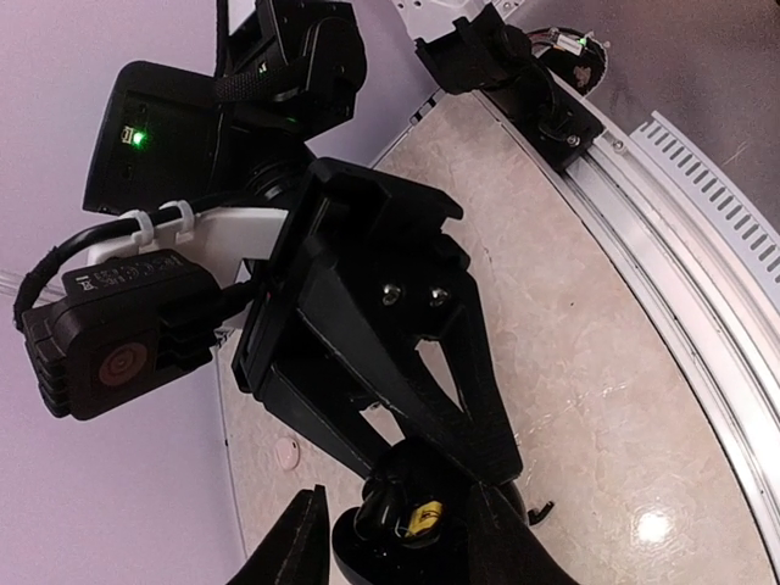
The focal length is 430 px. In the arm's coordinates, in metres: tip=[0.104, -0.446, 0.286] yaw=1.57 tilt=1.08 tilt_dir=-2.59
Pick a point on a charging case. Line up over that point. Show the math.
Charging case: at (408, 527)
Where the gripper would land: (407, 505)
Gap right in the picture ≈ -0.001 m
Gap up in the picture ≈ -0.005 m
Picture right, in the arm's axes = (cos(yaw), sin(yaw)) = (cos(1.57), sin(1.57)) = (0.001, 1.000)
Picture up, in the arm's axes = (-sin(yaw), cos(yaw)) = (-1.000, 0.001)
Move = gap right × picture right + gap up × picture up = -0.001 × (0.001, 1.000) + (-0.005) × (-1.000, 0.001) = (0.005, -0.001) m
Goal = tip + move = (0.104, -0.446) + (0.005, -0.001) = (0.109, -0.447) m
Distance to move = √(0.005² + (-0.001)²) = 0.005 m
Lined up to begin with (within 0.02 m)? 0.005 < 0.02, so yes
